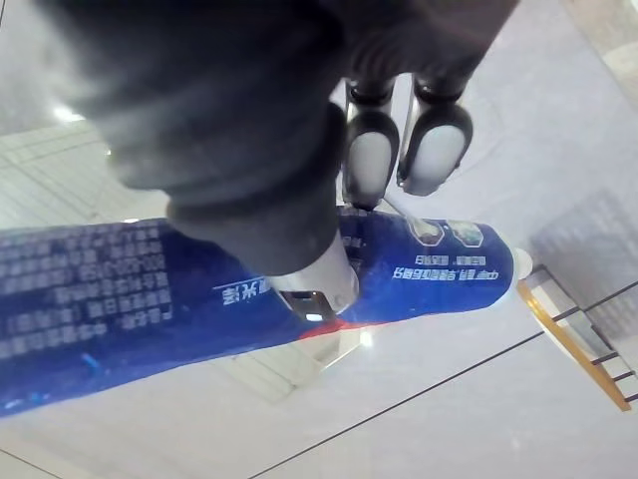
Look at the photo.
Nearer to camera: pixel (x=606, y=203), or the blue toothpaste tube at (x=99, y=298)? The blue toothpaste tube at (x=99, y=298)
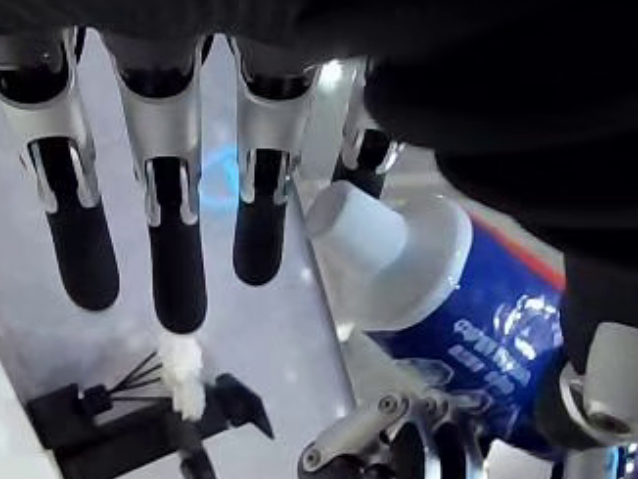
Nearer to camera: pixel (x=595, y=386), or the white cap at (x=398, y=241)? Pixel (x=595, y=386)
